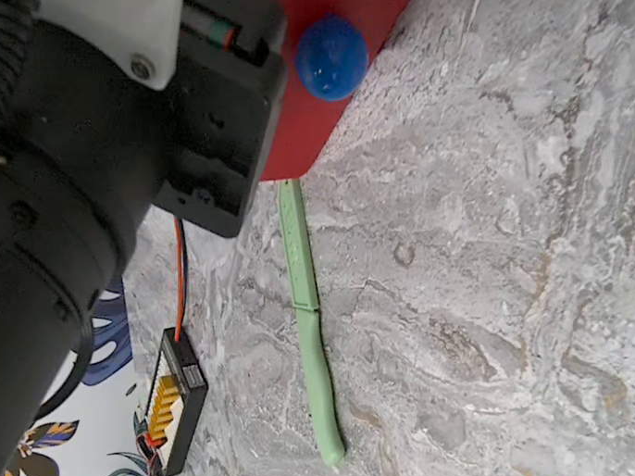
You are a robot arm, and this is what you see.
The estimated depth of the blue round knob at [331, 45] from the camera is 24.8 centimetres.
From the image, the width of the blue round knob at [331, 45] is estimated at 2.9 centimetres.
